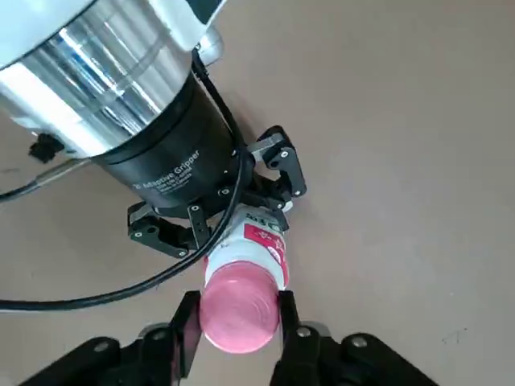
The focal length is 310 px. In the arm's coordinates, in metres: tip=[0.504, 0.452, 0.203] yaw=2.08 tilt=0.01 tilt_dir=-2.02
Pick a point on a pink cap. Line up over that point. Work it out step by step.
Pink cap: pixel (236, 314)
Spot straight below the gripper: (241, 303)
Error right in the picture ~ -0.002 m
Error up in the picture ~ -0.001 m
Picture right, in the arm's axes = (cos(yaw), sin(yaw)) = (cos(2.08), sin(2.08)) = (-0.487, 0.873)
Picture up, in the arm's axes = (-sin(yaw), cos(yaw)) = (-0.873, -0.487)
Move = error right * picture right + error up * picture up = -0.002 * (-0.487, 0.873) + (-0.001) * (-0.873, -0.487) = (0.002, -0.001) m
Target = tip + move = (0.504, 0.452) + (0.002, -0.001) = (0.506, 0.451) m
Length of the move = sqrt(0.002**2 + (-0.001)**2) = 0.002 m
Lined up to begin with (within 0.02 m)? 0.002 < 0.02, so yes
